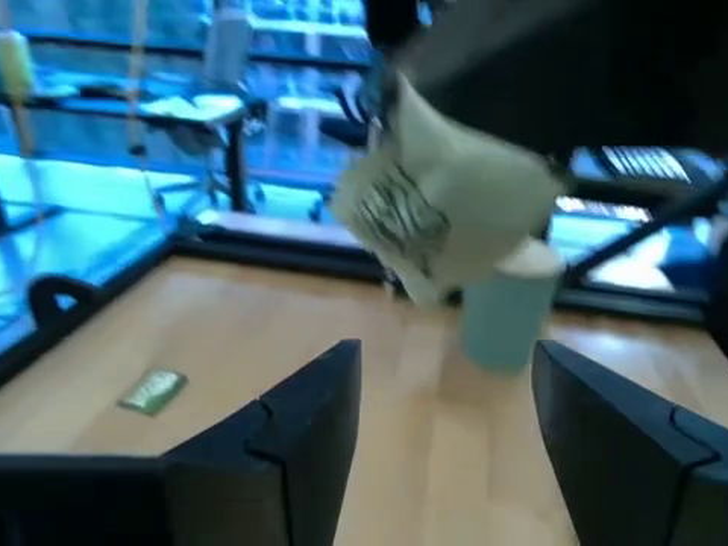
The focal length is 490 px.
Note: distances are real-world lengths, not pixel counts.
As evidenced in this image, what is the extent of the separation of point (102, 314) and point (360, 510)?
0.378 m

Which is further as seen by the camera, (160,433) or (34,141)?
(34,141)

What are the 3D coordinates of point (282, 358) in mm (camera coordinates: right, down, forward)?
(-83, 88, 509)

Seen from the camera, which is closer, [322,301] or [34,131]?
[322,301]

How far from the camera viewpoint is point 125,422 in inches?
16.53

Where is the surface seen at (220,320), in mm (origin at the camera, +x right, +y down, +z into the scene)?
(-162, 54, 562)

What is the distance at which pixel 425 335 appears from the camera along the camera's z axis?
559 millimetres

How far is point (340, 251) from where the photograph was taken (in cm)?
70.2

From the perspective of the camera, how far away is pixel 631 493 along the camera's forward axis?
0.216 feet

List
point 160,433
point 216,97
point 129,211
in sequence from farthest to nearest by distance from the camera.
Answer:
point 129,211, point 216,97, point 160,433

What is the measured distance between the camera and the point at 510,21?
77mm

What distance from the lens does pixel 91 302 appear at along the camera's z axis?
0.548 metres

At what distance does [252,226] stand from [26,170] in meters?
3.491

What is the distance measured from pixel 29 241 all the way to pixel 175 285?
97.25 inches

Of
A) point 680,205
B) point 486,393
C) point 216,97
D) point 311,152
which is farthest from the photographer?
point 311,152

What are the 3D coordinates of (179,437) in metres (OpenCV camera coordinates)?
(-0.152, 0.136, 0.409)

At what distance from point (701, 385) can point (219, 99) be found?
2063mm

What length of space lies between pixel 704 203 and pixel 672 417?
1.886ft

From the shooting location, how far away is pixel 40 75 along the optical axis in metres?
2.212

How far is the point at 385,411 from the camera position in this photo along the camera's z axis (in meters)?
0.447

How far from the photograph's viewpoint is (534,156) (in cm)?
8.0

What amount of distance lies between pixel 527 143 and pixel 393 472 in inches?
13.98

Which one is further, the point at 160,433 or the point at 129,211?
the point at 129,211
